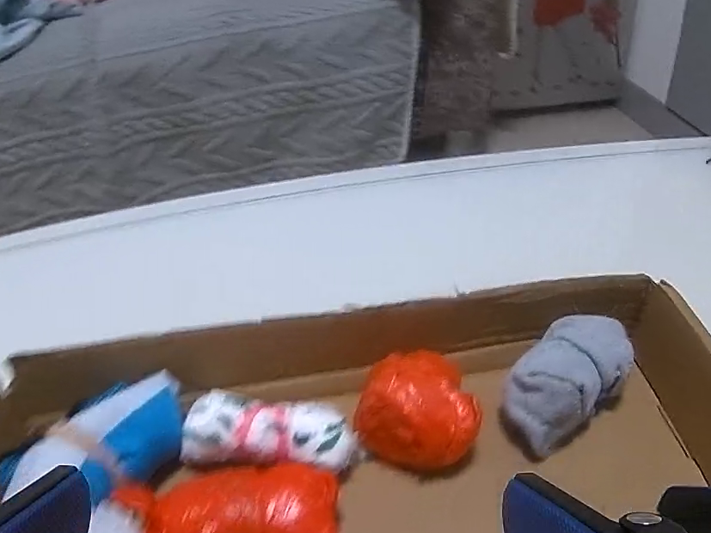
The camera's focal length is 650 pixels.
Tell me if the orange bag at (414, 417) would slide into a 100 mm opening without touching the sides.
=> yep
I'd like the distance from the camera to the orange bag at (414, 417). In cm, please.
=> Depth: 24.0 cm.
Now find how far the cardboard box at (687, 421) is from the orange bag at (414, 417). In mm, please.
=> That's roughly 131 mm.
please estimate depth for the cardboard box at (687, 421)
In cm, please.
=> Depth: 24.9 cm.
